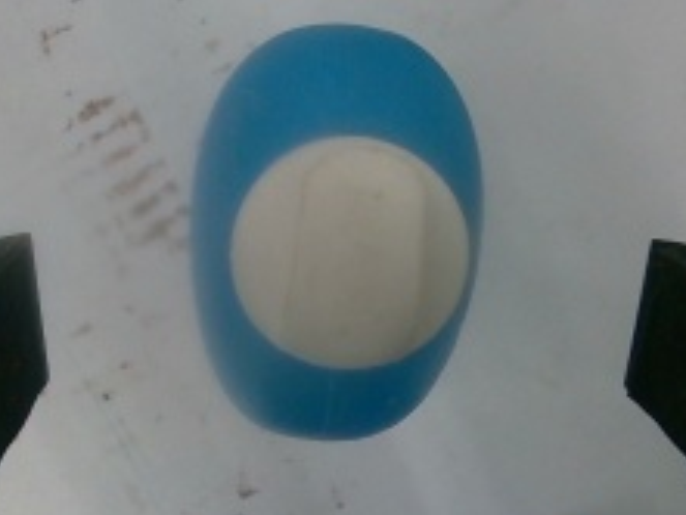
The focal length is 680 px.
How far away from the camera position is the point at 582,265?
0.325 metres

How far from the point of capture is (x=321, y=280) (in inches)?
3.83

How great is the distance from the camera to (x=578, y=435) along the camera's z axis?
33.4 cm

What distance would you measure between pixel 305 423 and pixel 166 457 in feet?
0.673

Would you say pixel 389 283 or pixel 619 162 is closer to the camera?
pixel 389 283

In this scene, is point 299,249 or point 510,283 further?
point 510,283

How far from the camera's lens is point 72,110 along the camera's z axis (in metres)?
0.299

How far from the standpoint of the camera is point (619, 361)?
0.328 metres

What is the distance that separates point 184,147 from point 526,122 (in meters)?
0.158

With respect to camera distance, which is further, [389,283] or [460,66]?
[460,66]

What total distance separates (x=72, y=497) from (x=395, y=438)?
156 millimetres

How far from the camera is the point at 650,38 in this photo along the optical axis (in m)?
0.311

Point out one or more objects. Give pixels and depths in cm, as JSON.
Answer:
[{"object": "round white cap", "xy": [352, 252], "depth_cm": 9.5}]

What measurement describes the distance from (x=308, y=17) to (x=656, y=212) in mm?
180

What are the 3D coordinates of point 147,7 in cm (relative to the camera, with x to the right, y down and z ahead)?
(-9.0, -11.5, 29.6)

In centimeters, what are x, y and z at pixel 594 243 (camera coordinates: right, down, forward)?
(11.4, -0.7, 32.3)

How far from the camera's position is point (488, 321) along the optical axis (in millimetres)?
329

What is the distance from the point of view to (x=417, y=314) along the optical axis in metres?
0.100
